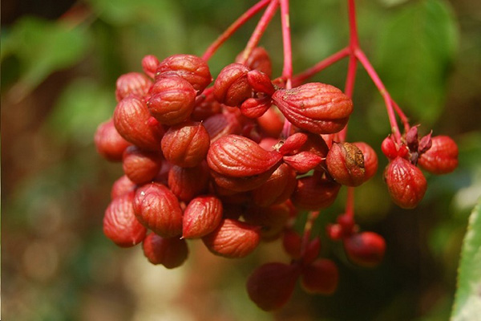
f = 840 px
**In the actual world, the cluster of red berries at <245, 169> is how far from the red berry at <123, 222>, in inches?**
approximately 1.1 inches

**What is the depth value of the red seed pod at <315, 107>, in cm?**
approximately 12.6 centimetres

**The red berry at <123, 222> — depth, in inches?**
approximately 5.6 inches

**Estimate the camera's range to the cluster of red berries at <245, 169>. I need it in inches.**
approximately 5.0 inches

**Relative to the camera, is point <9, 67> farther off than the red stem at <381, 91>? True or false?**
true

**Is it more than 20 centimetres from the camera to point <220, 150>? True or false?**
false

